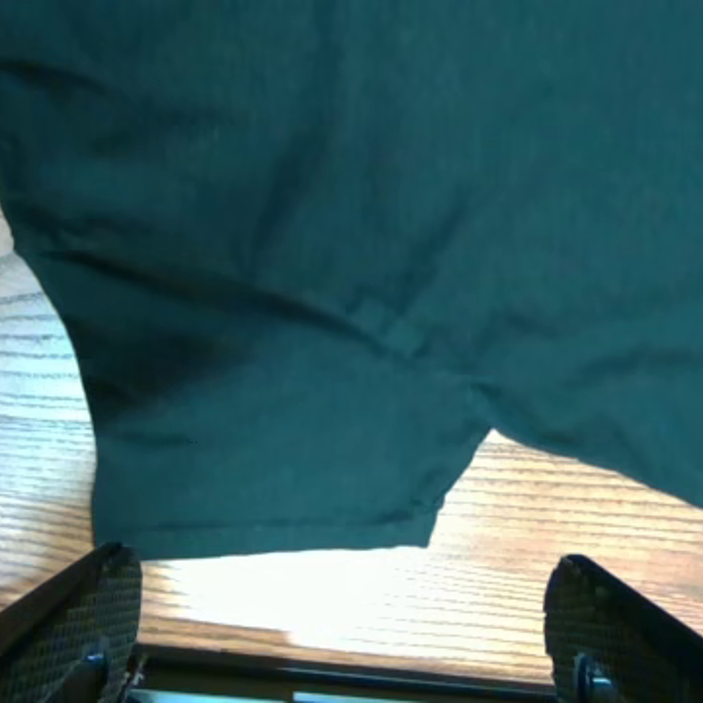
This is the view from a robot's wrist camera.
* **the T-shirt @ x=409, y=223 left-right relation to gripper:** Right.
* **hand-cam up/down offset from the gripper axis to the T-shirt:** 0.5 inches up.
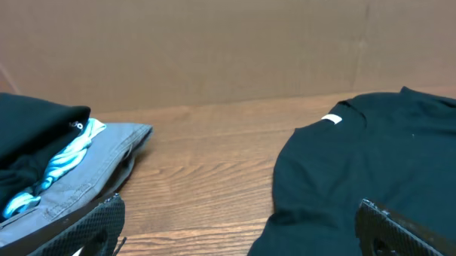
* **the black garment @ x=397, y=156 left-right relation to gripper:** Right.
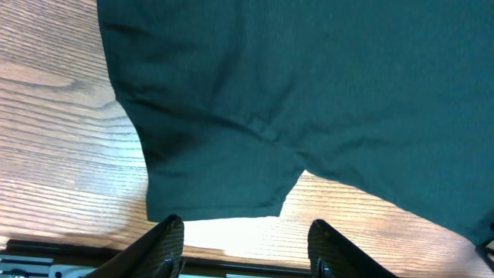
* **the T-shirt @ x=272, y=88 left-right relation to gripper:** Right.
